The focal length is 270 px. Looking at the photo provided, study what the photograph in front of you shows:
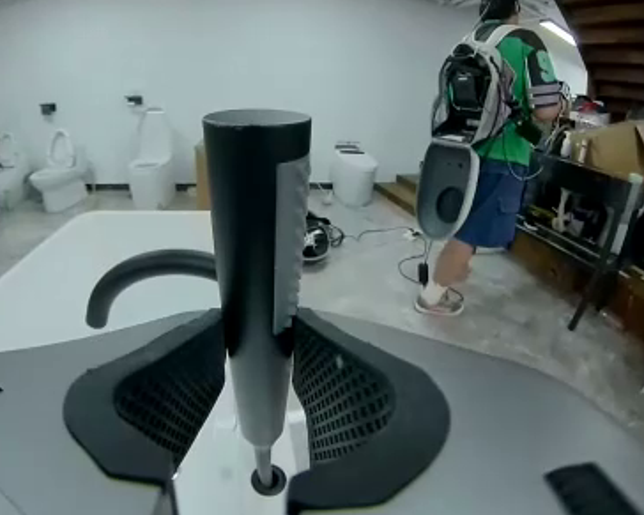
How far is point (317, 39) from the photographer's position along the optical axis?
2.303 meters

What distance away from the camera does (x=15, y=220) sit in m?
1.534

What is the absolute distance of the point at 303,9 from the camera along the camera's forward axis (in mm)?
2077

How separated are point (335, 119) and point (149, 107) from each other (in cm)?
215.4

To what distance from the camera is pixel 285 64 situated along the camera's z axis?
2.352m

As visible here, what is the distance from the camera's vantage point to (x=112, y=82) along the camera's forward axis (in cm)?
183.9

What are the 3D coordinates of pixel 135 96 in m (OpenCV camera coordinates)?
(-1.953, -1.634, 2.006)

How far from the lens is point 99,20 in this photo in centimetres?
141.2

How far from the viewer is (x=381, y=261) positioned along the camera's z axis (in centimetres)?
194.1

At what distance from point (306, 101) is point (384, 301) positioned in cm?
228.4

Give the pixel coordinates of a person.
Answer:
[483, 138]

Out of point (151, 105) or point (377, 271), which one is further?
point (151, 105)

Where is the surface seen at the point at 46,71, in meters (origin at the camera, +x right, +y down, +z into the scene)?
(-3.019, -1.884, 1.460)

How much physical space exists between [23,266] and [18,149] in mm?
2892

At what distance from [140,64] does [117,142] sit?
934 mm

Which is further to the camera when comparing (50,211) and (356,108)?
(356,108)

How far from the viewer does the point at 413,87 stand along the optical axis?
9.625 ft

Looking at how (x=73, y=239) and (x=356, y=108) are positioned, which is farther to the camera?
(x=356, y=108)
